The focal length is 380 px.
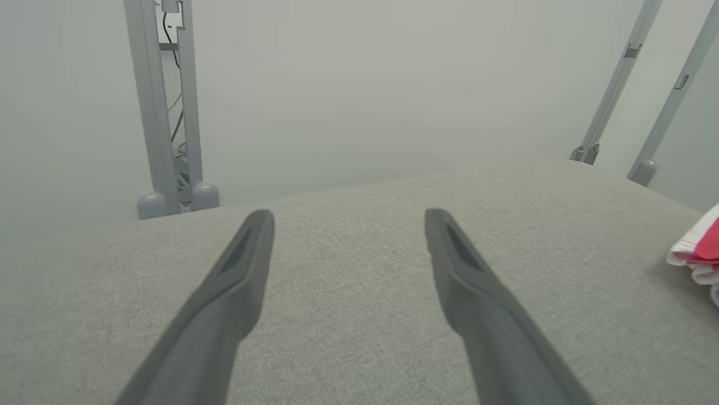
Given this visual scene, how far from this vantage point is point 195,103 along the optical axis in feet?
1.738

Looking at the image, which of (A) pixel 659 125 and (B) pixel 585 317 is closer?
(B) pixel 585 317

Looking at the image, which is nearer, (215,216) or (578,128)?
(215,216)

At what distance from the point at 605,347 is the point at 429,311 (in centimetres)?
10.7

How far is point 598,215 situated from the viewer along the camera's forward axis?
0.391 m

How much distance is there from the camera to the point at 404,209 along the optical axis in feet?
1.171

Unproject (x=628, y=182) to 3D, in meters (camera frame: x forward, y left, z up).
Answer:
(0.496, -0.354, 0.026)

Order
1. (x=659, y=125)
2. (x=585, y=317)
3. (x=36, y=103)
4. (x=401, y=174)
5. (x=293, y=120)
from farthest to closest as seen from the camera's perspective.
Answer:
1. (x=659, y=125)
2. (x=401, y=174)
3. (x=293, y=120)
4. (x=36, y=103)
5. (x=585, y=317)

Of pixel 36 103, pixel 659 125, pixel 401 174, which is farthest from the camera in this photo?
pixel 659 125

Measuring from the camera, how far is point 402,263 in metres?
0.278

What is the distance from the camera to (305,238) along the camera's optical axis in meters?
0.299

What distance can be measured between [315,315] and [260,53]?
0.431 meters

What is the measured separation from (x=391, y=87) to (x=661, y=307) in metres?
0.505

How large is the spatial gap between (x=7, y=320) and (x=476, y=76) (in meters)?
0.748

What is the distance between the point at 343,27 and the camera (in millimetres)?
566

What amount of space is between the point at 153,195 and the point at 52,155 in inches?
5.24

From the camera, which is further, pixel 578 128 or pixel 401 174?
pixel 578 128

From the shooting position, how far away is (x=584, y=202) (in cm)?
41.7

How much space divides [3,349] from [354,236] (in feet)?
0.725

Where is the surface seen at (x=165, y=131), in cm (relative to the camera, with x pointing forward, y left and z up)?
(52.8, 27.4, 10.1)

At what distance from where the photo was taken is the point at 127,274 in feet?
0.805

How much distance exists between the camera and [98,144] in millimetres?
488

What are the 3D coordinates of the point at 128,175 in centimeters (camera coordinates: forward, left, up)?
(52.8, 32.7, 3.9)
